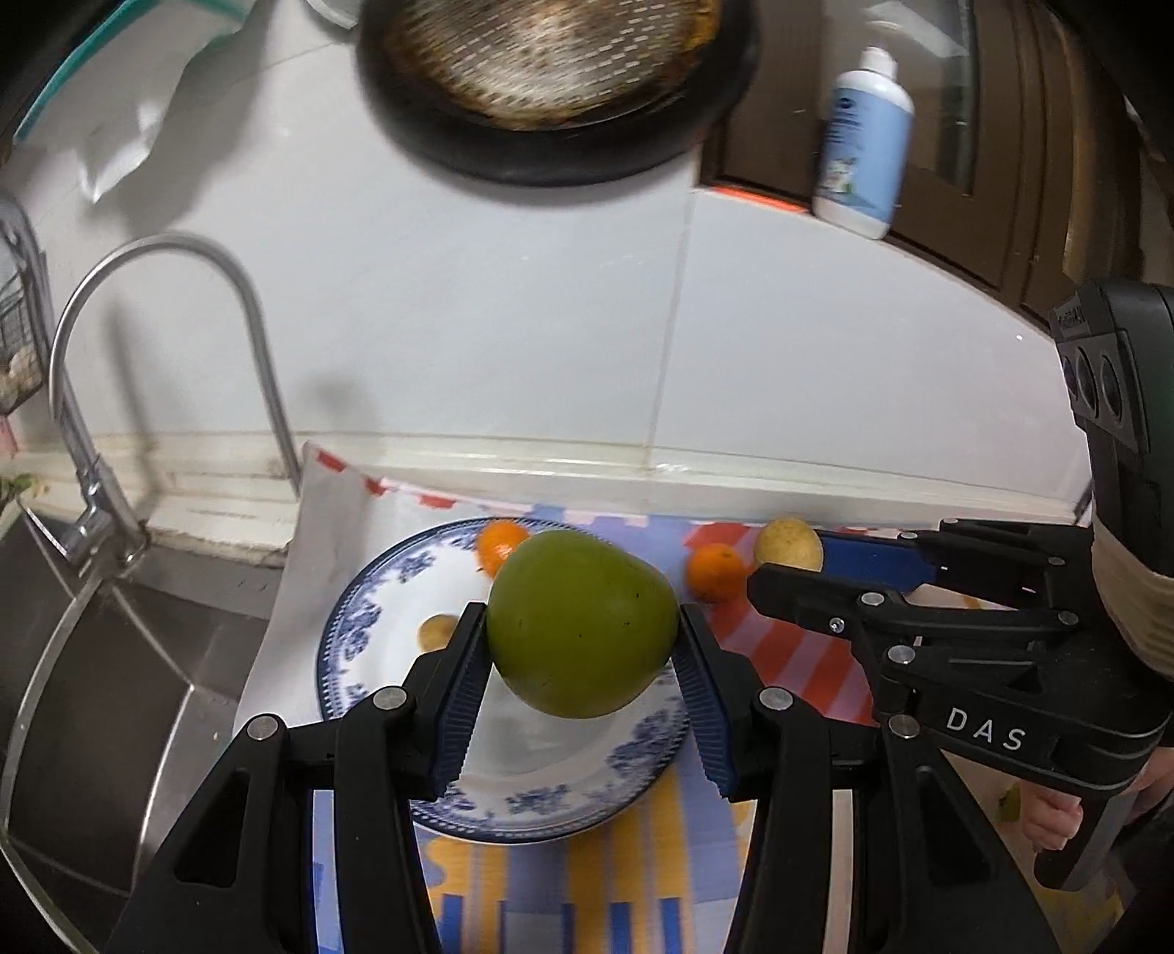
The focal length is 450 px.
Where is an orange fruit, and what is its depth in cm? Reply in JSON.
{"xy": [499, 538], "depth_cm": 27.9}
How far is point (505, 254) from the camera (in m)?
0.24
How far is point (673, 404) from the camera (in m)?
0.31
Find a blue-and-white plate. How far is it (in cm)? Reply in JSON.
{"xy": [540, 776], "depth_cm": 19.2}
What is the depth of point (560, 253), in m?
0.24
